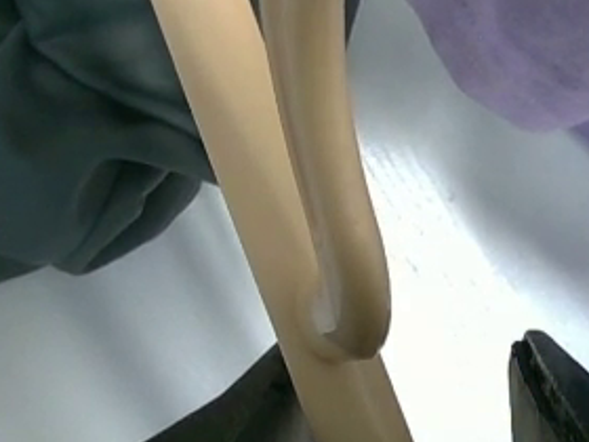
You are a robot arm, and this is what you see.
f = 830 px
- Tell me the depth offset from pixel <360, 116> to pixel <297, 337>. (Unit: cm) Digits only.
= -21.5
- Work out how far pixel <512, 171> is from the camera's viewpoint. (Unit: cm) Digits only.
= 33.9
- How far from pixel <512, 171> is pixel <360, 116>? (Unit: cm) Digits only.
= 6.8
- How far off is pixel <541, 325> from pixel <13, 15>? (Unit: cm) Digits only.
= 23.0
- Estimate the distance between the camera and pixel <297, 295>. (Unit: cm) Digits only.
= 11.6
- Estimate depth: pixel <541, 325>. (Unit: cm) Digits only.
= 34.2
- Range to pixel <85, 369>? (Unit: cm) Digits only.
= 32.3
